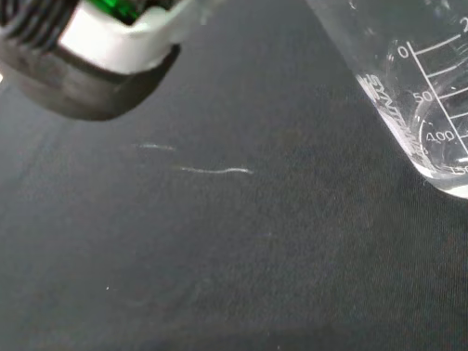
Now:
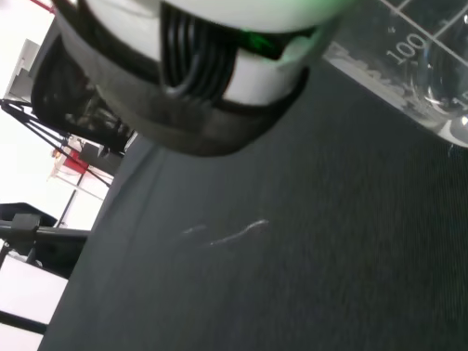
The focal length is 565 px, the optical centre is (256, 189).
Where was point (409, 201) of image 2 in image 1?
[385, 204]
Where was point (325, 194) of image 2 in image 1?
[313, 171]
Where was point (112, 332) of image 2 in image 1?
[52, 211]
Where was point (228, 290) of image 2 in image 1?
[206, 215]
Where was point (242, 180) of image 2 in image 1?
[223, 124]
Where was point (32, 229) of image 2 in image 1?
out of view
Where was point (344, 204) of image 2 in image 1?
[330, 186]
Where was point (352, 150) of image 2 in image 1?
[342, 146]
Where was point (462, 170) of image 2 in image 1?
[430, 198]
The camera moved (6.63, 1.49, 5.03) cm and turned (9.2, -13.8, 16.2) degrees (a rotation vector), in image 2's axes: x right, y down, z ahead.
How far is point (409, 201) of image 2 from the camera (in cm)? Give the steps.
Match in image 1: (385, 204)
Lens distortion: small
Corrected for the turn = (385, 204) rotated by (-9.2, 13.8, -16.2) degrees = (553, 239)
Shift in x = 553 − 409 = 144 px
Pixels from centre = 553 − 256 = 297 px
Depth = (focal length × move right − pixels from centre × move ahead) ÷ shift = (565 × 6.63 − 297 × 5.03) ÷ 144 = (3745.95 − 1493.91) ÷ 144 = 2252.04 ÷ 144 = 15.6 cm
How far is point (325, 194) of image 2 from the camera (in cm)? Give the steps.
Match in image 1: (313, 171)
Lens distortion: small
Corrected for the turn = (313, 171) rotated by (-9.2, 13.8, -16.2) degrees = (461, 227)
Shift in x = 461 − 325 = 136 px
Pixels from centre = 461 − 256 = 205 px
Depth = (focal length × move right − pixels from centre × move ahead) ÷ shift = (565 × 6.63 − 205 × 5.03) ÷ 136 = (3745.95 − 1031.15) ÷ 136 = 2714.8 ÷ 136 = 20.0 cm
